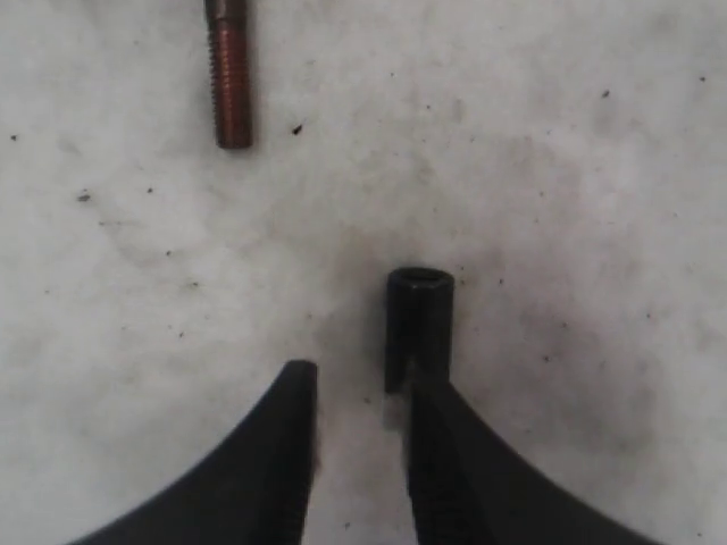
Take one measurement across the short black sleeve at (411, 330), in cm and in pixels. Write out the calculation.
Actual span ≈ 1.7 cm
Edges: (387, 330), (451, 331)
Apparent span = √((451 - 387)² + (331 - 330)²) = 64 px
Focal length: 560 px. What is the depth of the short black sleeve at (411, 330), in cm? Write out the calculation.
Depth = focal length · actual span / apparent span = 560 · 1.7 / 64 = 14.9 cm
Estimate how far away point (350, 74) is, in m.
0.14
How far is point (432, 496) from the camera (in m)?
0.09
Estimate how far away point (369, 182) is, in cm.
15.0
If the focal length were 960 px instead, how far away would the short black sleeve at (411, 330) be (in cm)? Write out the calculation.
Depth = focal length · actual span / apparent span = 960 · 1.7 / 64 = 25.5 cm
